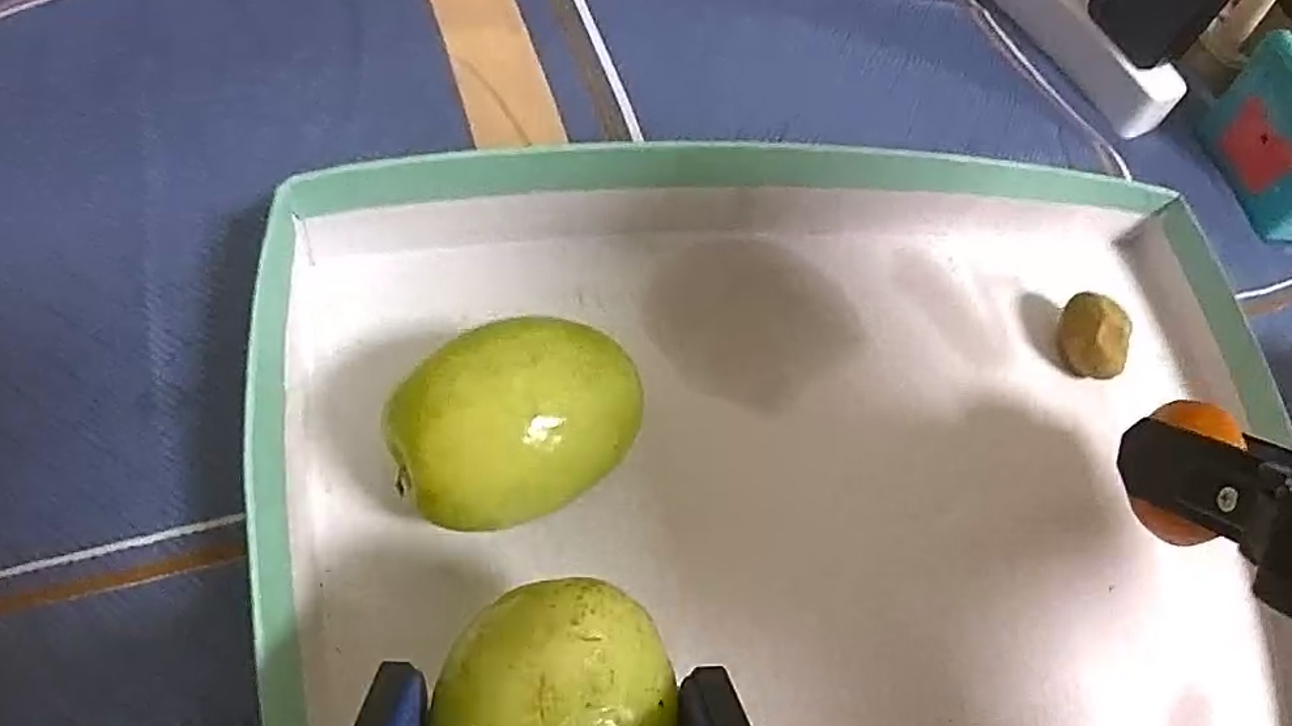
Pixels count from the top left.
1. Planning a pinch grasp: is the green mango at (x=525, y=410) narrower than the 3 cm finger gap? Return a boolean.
false
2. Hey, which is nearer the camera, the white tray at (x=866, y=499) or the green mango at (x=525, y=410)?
the green mango
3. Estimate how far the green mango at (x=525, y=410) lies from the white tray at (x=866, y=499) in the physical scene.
about 8.9 cm
